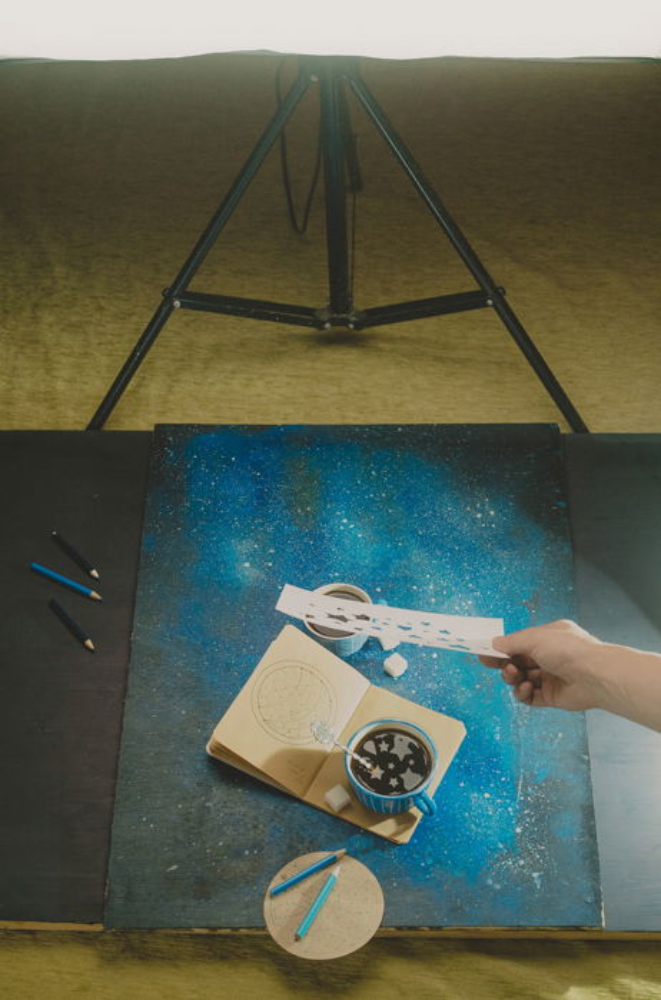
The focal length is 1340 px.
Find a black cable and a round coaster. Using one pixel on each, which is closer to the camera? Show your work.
Black cable: at (286, 168), depth ≈ 244.7 cm
Round coaster: at (334, 914), depth ≈ 120.7 cm
Compare the depths: 120.7 < 244.7
Answer: round coaster
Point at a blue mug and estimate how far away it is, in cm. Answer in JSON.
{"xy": [392, 767], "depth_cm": 124.7}
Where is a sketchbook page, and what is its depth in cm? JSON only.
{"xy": [289, 710], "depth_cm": 130.2}
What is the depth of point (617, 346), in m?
2.15
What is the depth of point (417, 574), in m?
1.40
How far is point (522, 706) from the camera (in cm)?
130.6
